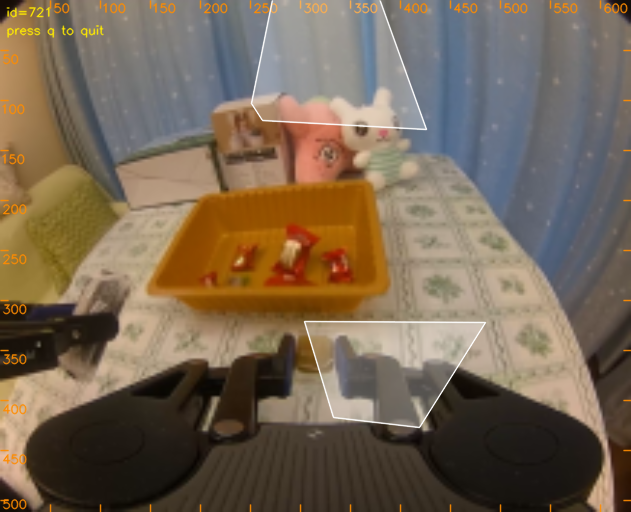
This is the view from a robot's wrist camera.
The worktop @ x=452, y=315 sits 0.31 m from the camera.
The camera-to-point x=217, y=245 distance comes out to 0.45 m.
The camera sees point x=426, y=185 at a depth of 0.54 m.
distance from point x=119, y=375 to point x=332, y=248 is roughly 0.34 m
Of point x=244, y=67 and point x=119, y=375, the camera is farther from point x=244, y=67.
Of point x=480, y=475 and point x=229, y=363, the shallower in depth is point x=480, y=475.
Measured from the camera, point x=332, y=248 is 0.41 m away.
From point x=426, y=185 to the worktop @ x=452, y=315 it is 0.32 m.
